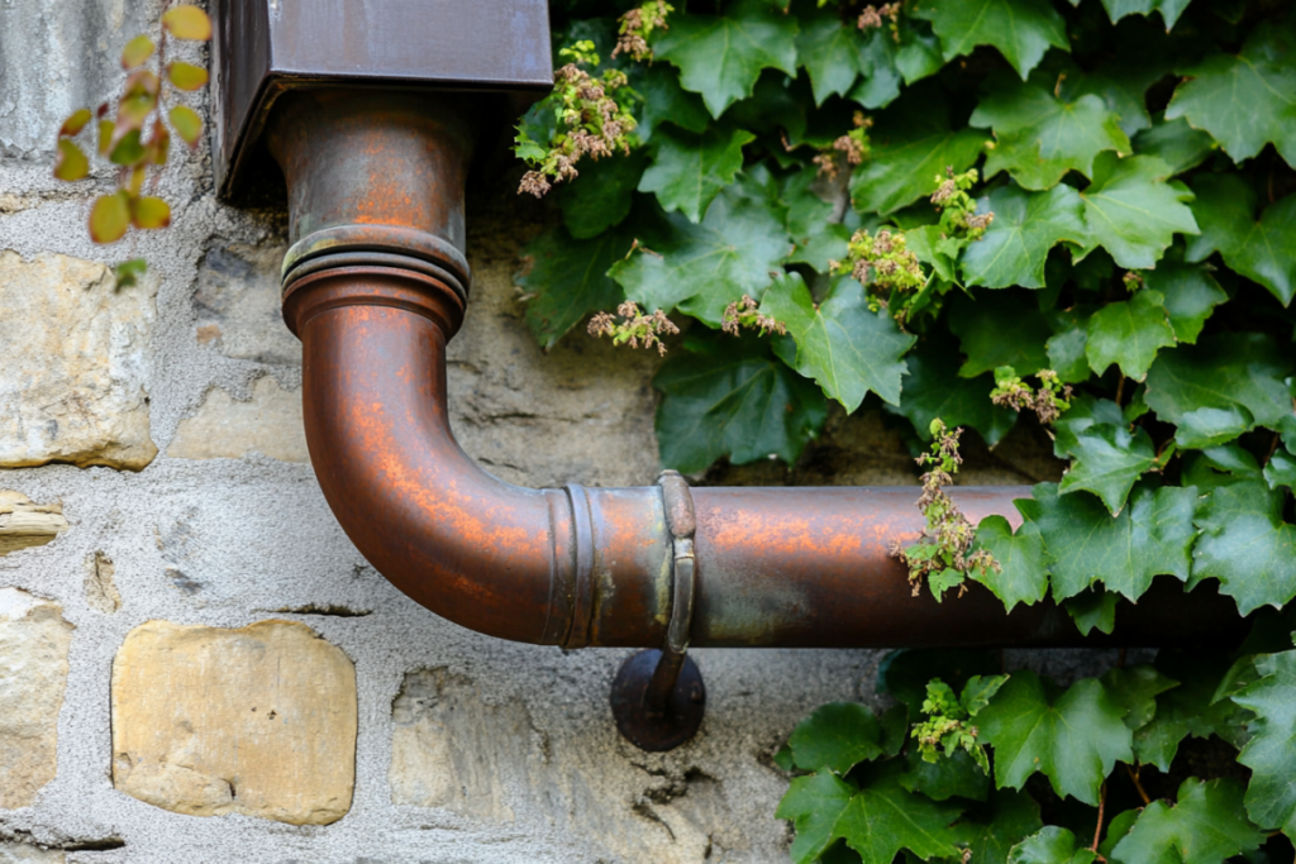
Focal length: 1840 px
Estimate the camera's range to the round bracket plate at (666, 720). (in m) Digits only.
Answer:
1.209
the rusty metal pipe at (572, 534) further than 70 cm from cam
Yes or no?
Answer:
Yes
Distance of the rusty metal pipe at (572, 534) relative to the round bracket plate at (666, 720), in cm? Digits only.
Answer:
17.4
